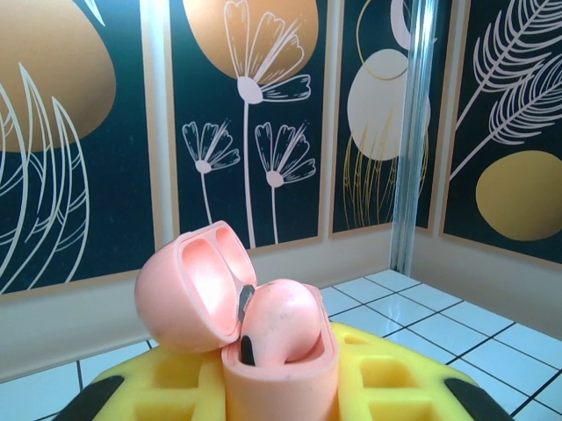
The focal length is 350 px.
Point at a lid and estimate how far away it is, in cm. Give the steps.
Pixel: (194, 288)
Edges: (174, 240), (219, 347)
Apparent span = sqrt((219 - 174)**2 + (347 - 240)**2) = 116 px
Actual span ~ 2.2 cm
Depth = focal length * actual span / apparent span = 350 * 2.2 / 116 = 6.6 cm
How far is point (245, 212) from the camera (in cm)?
66.2
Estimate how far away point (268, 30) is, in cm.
61.4
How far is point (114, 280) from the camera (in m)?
0.555
